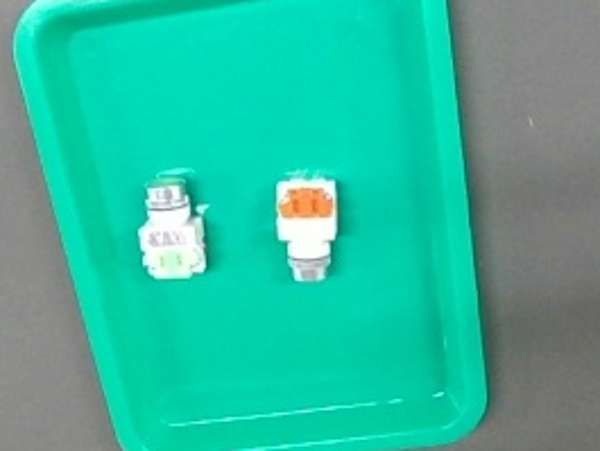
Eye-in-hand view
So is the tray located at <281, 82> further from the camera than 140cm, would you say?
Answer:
no
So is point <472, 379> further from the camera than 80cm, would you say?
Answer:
no
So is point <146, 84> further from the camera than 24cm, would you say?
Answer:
yes
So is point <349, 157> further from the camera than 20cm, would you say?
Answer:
yes
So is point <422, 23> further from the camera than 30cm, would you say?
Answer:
yes
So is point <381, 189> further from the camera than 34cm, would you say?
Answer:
yes
